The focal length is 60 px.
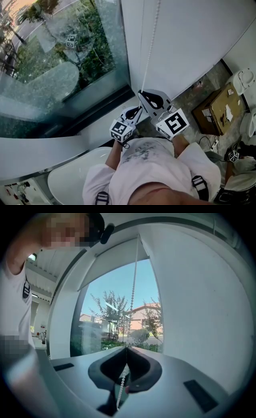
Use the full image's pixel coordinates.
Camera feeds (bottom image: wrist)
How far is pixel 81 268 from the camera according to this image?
53.3cm

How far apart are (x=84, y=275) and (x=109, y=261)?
0.400 meters

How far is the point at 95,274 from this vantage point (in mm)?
457

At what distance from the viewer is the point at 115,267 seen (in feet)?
1.201

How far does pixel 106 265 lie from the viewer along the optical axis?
16.78 inches

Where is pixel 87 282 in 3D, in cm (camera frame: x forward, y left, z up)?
(47.9, 39.9, 32.6)

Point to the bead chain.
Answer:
[133, 293]

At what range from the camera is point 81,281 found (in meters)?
0.561

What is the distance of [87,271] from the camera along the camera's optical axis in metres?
0.605

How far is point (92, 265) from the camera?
595mm

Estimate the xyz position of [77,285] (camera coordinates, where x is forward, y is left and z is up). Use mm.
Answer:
(530, 575, 351)

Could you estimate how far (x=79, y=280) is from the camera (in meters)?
0.537
